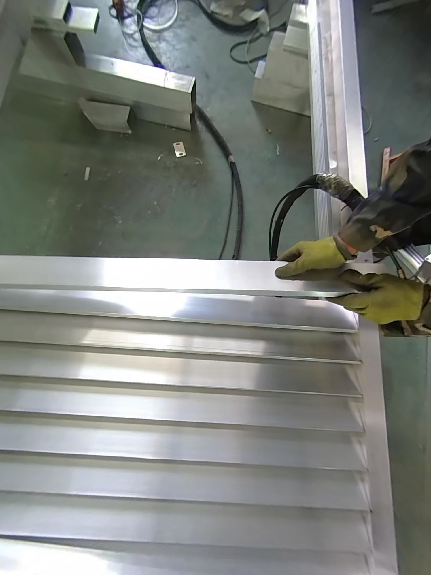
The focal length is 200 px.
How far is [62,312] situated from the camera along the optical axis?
503 millimetres

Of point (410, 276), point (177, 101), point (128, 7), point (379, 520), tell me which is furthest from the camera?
point (128, 7)

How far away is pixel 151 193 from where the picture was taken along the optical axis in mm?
1048

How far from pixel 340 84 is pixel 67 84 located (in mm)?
1268

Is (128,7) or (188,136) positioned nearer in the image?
(188,136)

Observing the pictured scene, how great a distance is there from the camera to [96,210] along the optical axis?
1.003m

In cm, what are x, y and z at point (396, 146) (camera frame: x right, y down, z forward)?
(109.9, -85.8, 120.8)

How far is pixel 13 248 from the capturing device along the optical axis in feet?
3.212

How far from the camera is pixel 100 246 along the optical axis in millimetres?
1013

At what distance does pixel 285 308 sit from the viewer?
521mm

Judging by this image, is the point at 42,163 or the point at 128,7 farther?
the point at 128,7

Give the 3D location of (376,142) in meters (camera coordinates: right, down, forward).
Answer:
(0.979, -0.882, 1.209)

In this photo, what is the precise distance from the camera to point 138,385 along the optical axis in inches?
19.16

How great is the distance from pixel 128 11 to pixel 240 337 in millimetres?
2079

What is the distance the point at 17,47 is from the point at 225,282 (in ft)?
3.930

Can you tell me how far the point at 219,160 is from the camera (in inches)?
44.18

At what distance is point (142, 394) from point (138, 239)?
799mm

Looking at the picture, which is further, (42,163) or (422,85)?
(422,85)

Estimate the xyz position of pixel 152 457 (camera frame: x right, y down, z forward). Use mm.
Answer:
(-139, 374, 439)

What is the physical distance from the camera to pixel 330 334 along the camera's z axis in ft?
1.745

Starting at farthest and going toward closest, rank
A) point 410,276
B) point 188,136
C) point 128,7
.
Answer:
point 128,7 → point 188,136 → point 410,276

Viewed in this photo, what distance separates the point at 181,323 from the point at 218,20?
6.543 feet

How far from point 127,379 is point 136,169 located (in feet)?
3.496
